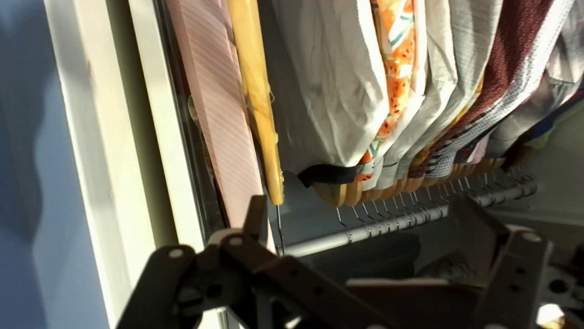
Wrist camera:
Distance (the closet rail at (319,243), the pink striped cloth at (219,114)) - 38 cm
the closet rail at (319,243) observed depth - 60 cm
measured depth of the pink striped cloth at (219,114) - 29 cm
